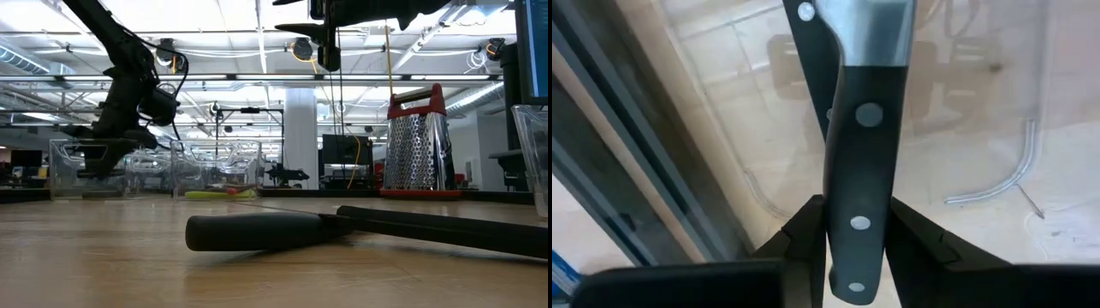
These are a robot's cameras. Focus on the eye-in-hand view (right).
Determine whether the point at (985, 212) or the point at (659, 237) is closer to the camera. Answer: point at (985, 212)
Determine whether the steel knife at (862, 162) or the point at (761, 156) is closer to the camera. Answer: steel knife at (862, 162)
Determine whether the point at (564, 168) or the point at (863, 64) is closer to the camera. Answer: point at (863, 64)
